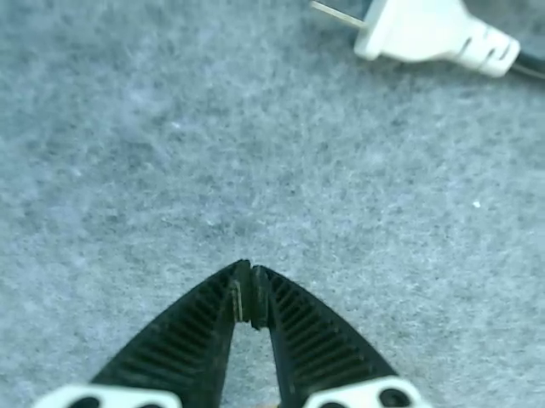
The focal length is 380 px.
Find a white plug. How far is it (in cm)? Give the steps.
Position in the image: (404, 30)
Edges: (340, 20), (518, 44)
Span in pixels = √((518 - 340)² + (44 - 20)²) = 180 px
Actual span ≈ 4.5 cm
Distance from the camera = focal length · actual span / span in pixels = 380 · 4.5 / 180 = 9.5 cm
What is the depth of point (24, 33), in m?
0.100
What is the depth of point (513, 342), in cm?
14.6
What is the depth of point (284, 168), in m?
0.116
